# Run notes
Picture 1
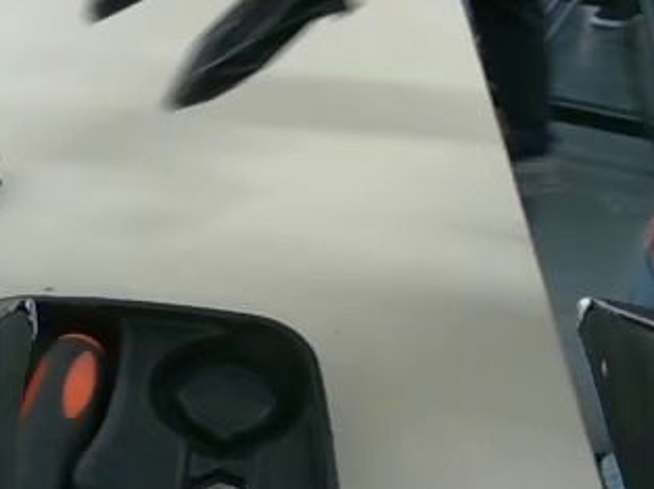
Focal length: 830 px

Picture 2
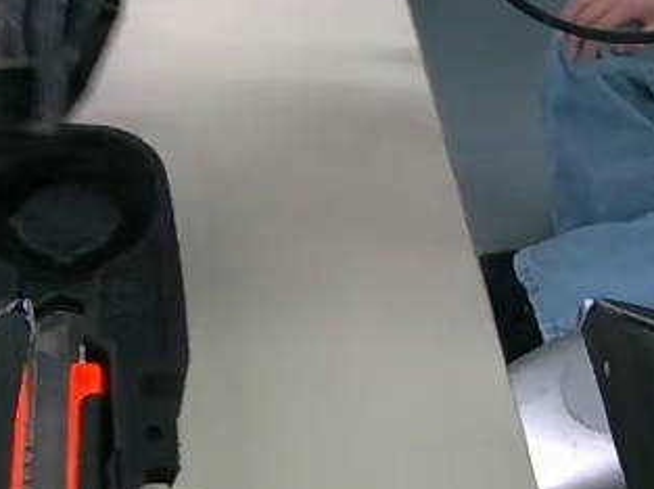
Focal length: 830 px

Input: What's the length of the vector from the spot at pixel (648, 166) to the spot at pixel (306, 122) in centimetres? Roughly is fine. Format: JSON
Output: {"value_cm": 70}
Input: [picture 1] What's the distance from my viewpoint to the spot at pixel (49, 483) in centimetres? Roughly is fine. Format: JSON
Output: {"value_cm": 25}
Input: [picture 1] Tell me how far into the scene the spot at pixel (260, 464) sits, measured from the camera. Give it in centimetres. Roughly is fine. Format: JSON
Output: {"value_cm": 27}
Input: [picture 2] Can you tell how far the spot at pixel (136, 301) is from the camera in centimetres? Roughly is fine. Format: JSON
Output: {"value_cm": 23}
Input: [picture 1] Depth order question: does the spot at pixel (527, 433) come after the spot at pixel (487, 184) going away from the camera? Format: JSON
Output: {"value": false}
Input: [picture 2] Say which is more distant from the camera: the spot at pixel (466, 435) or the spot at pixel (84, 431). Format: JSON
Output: {"value": "spot at pixel (466, 435)"}
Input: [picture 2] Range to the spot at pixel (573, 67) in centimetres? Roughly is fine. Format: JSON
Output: {"value_cm": 98}
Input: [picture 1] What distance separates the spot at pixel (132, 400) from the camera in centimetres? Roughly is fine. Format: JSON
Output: {"value_cm": 28}
